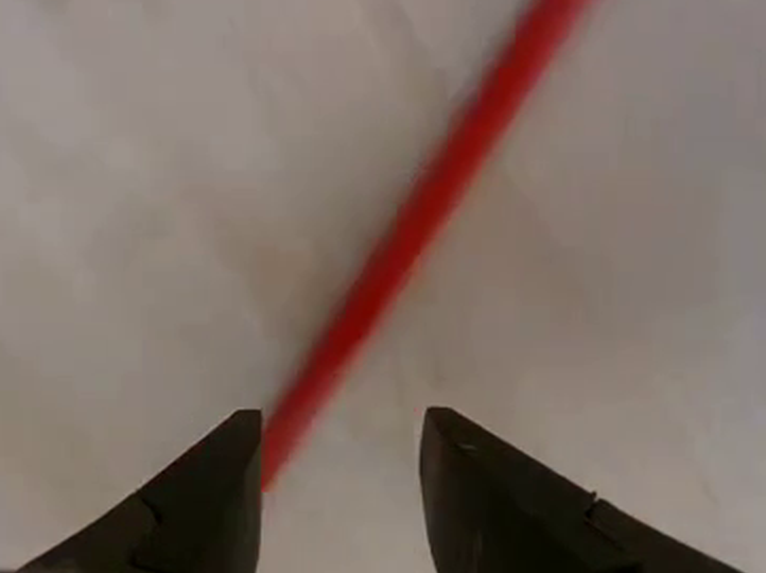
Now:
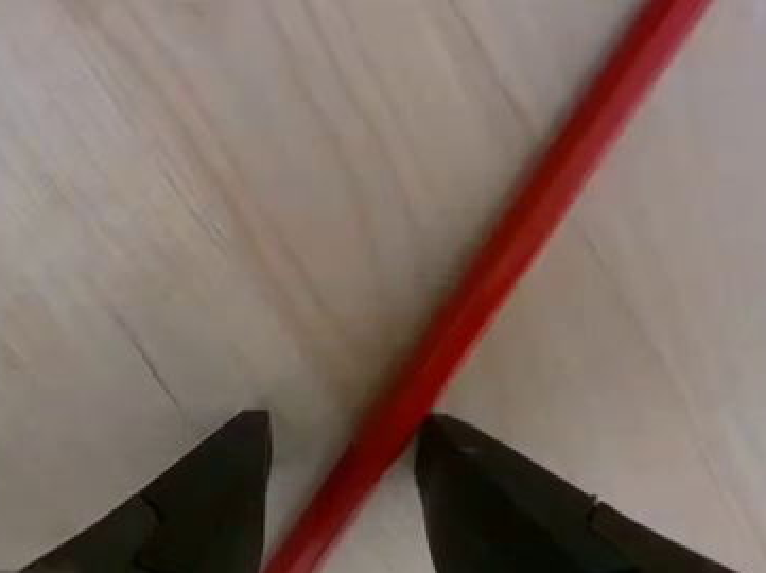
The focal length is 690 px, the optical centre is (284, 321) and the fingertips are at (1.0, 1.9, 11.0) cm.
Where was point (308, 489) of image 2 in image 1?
[277, 397]
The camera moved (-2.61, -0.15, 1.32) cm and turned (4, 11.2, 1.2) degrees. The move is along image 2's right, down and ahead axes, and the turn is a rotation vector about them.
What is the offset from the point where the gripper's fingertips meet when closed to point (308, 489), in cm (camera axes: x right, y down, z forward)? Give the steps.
In image 1: (277, 397)
Lens distortion: small
Without the rotation = (277, 397) rotated by (-4, -11.2, -1.2) degrees = (141, 450)
Disparity in x = 141 − 308 = -167 px
Pixels from centre = 141 − 284 = -143 px
Depth = (focal length × move right − pixels from centre × move ahead) / disparity = (690 × (-2.61) − (-143) × 1.32) / (-167) = (-1800.9 − (-188.76)) / (-167) = -1612.14 / (-167) = 9.7 cm
Right of the camera = (x − centre x) × depth / focal length = (308 − 284) × 9.7 / 690 = 0.3 cm
Down from the camera = (y − centre y) × depth / focal length = (489 − 321) × 9.7 / 690 = 2.4 cm
Offset = (right, down, depth) − fingertips = (0.3, 2.4, 9.7) − (1.0, 1.9, 11.0) = (-0.7, 0.5, -1.3) cm
Would the fingertips close on that exact spot? yes
